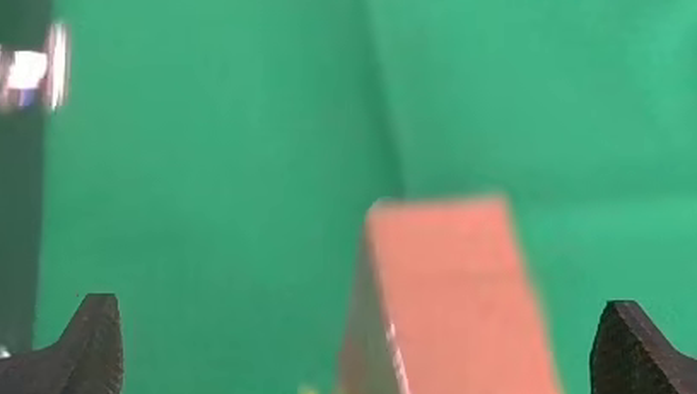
How far is the surface at (386,289) from where the picture was taken (metres)? A rough figure will do.
Answer:
0.25
Can you tell how far the surface at (188,162) is from the camera (metres)? A rough figure will do.
Answer:
0.56
How far is the surface at (209,270) from where the picture was taken (metres)? A rough figure will do.
Answer:
0.52
What's the camera depth reading for the surface at (115,265) (metres)? A rough figure will do.
Answer:
0.52
Checking: how far is the surface at (40,188) from my camera right now (metres)? A rough figure will do.
Answer:
0.56
Can you tell how far the surface at (388,4) is from the camera (metres)? A rough figure will do.
Answer:
0.64
I want to know how far the surface at (388,4) is from the surface at (188,162). In metres, please. A rough figure will do.
Answer:
0.22
Could you check if the surface at (576,36) is closer to the camera than 0.3 m?
Answer:
no
